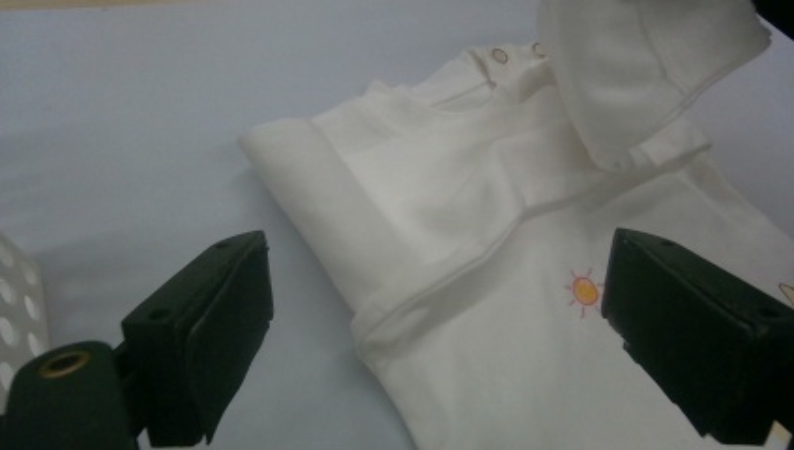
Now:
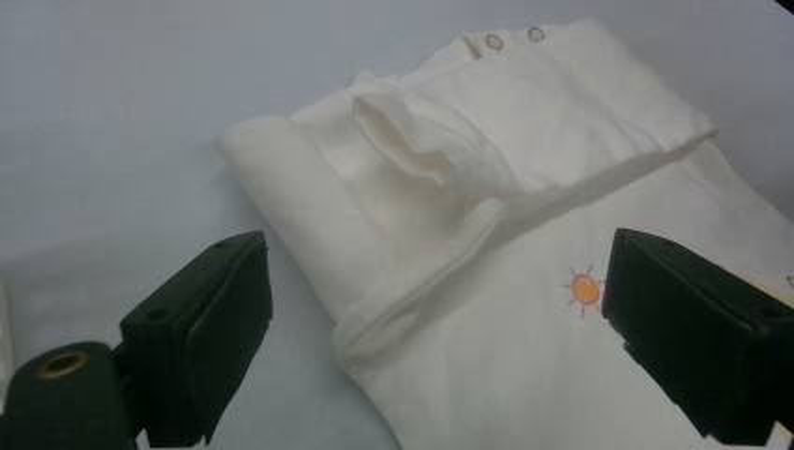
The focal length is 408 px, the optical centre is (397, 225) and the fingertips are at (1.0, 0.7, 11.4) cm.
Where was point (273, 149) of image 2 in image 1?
[295, 149]
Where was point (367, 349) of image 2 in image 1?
[384, 338]
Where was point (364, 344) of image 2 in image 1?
[381, 332]
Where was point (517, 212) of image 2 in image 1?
[522, 216]
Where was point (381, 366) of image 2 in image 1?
[394, 356]
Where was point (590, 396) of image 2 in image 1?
[590, 393]
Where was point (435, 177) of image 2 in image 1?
[447, 178]
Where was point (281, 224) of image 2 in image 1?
[302, 218]
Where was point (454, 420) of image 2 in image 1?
[460, 412]
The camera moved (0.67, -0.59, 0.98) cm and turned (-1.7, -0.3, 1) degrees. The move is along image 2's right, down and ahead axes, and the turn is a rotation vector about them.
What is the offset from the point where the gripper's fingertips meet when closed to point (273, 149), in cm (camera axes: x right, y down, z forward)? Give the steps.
Match in image 1: (295, 149)
Lens distortion: small
Corrected for the turn = (295, 149) rotated by (1.7, 0.3, -1) degrees = (295, 138)
Disparity in x = 295 - 273 = 22 px
Pixels from centre = 295 - 397 = -102 px
Depth = (focal length * move right - pixels from centre * move ahead) / disparity = (408 * 0.67 - (-102) * 0.98) / 22 = (273.36 - (-99.96)) / 22 = 373.32 / 22 = 17.0 cm
Right of the camera = (x - centre x) * depth / focal length = (273 - 397) * 17.0 / 408 = -5.2 cm
Down from the camera = (y - centre y) * depth / focal length = (149 - 225) * 17.0 / 408 = -3.2 cm
From the fingertips = (right, down, depth) - fingertips = (-5.2, -3.2, 17.0) - (1.0, 0.7, 11.4) = (-6.2, -3.9, 5.6) cm
If I closed now, would that point be between the fingertips? no
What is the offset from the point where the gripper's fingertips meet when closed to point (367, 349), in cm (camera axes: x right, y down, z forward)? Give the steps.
Match in image 1: (384, 338)
Lens distortion: small
Corrected for the turn = (384, 338) rotated by (1.7, 0.3, -1) degrees = (388, 325)
Disparity in y = 325 - 349 = -24 px
Pixels from centre = 325 - 225 = 100 px
Depth = (focal length * move down - pixels from centre * move ahead) / disparity = (408 * (-0.59) - 100 * 0.98) / (-24) = (-240.72 - 98) / (-24) = -338.72 / (-24) = 14.1 cm
Right of the camera = (x - centre x) * depth / focal length = (367 - 397) * 14.1 / 408 = -1.0 cm
Down from the camera = (y - centre y) * depth / focal length = (349 - 225) * 14.1 / 408 = 4.3 cm
From the fingertips = (right, down, depth) - fingertips = (-1.0, 4.3, 14.1) - (1.0, 0.7, 11.4) = (-2.0, 3.6, 2.7) cm
If I closed now, would that point be between the fingertips? no
